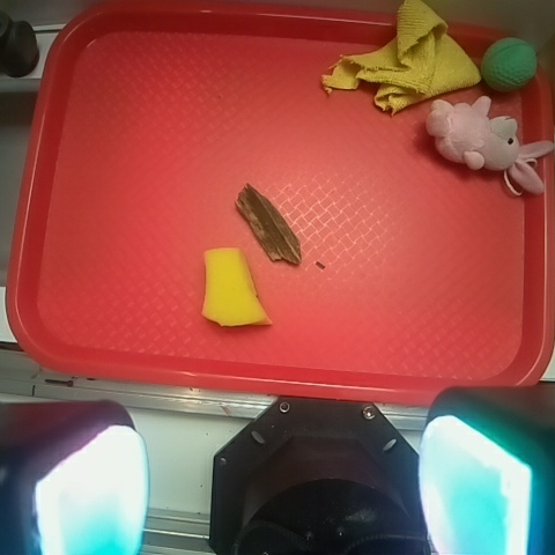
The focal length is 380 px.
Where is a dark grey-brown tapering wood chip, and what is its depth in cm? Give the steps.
Pixel: (268, 223)
Edge pixels: (242, 190), (296, 265)
Apparent size = sqrt((296 - 242)^2 + (265 - 190)^2) = 92 px
True size: about 6.7 cm
Distance = focal length * true size / apparent size = 380 * 6.7 / 92 = 27.7 cm
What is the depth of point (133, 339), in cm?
28.4
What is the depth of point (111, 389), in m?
0.282
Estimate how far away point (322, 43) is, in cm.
30.2
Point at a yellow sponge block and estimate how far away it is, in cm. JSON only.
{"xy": [231, 289], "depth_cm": 25.7}
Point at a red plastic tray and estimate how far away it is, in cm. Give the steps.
Pixel: (419, 347)
Edge pixels: (24, 180), (554, 222)
Apparent size = sqrt((554 - 24)^2 + (222 - 180)^2) = 532 px
True size: about 40.2 cm
Distance = focal length * true size / apparent size = 380 * 40.2 / 532 = 28.7 cm
